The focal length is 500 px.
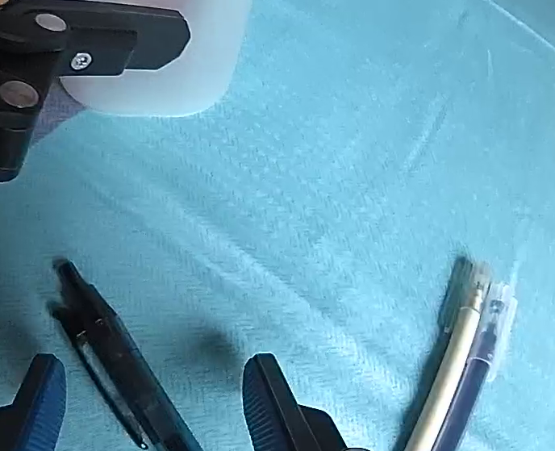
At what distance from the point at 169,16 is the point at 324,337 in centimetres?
10.0

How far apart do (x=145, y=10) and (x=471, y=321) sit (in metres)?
0.13

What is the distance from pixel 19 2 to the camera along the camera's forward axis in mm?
89

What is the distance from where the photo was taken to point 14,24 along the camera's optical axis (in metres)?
0.08

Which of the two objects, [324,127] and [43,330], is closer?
[43,330]

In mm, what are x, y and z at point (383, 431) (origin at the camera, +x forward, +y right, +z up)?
(136, 34, -59)

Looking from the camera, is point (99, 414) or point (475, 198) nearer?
point (99, 414)

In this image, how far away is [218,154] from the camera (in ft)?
0.55

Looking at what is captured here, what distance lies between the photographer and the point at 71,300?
13.0 centimetres

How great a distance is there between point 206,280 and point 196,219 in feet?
0.07

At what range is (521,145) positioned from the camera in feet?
0.71

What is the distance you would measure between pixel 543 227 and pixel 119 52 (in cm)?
18.0

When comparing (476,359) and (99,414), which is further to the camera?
(476,359)

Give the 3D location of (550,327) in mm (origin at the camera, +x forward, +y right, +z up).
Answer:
(172, 109, -37)

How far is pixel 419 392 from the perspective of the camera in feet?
0.47

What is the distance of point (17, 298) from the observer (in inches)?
4.94

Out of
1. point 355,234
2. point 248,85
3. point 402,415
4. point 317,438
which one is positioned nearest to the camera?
point 317,438

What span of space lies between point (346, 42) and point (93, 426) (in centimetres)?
18.5

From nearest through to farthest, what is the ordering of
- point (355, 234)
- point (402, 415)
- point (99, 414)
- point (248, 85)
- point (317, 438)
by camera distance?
point (317, 438)
point (99, 414)
point (402, 415)
point (355, 234)
point (248, 85)

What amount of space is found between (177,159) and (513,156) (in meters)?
0.15

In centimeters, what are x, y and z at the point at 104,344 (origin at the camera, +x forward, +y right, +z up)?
(12.5, -4.6, -3.2)

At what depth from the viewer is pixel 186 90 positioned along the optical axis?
0.525 ft

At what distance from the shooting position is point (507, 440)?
144 millimetres
